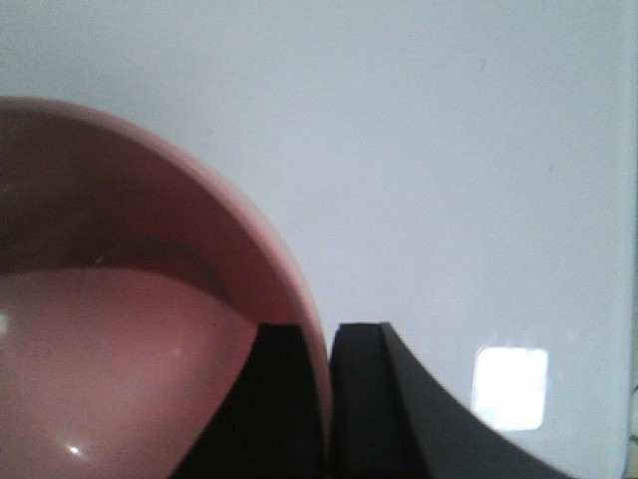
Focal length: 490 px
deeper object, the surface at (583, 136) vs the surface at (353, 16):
the surface at (583, 136)
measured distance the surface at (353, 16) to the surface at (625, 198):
11 inches
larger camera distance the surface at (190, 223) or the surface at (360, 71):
the surface at (360, 71)
